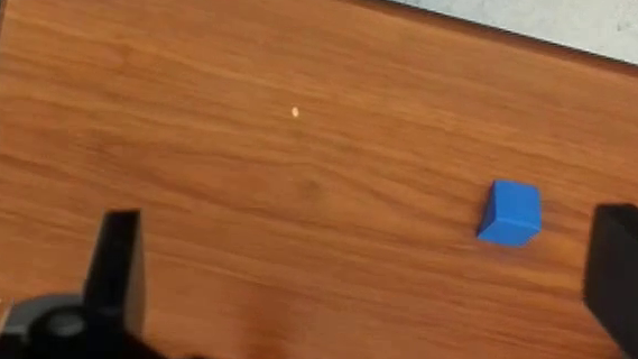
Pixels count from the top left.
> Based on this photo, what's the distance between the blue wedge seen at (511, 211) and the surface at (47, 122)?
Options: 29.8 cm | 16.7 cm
29.8 cm
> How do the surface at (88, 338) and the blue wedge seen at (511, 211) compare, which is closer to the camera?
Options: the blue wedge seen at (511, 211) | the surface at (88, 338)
the surface at (88, 338)
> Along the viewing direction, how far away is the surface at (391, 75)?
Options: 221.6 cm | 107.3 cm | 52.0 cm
52.0 cm
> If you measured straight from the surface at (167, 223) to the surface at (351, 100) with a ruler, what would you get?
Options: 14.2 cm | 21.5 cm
14.2 cm
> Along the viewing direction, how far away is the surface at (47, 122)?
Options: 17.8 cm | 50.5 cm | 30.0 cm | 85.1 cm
50.5 cm
